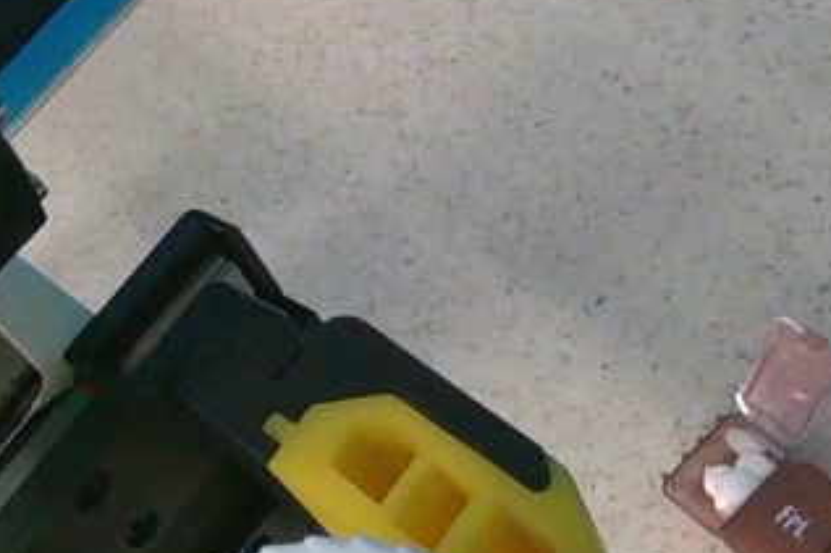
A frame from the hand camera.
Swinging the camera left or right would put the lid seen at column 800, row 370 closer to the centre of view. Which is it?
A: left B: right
B
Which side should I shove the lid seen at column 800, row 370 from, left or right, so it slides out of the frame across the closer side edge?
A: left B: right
A
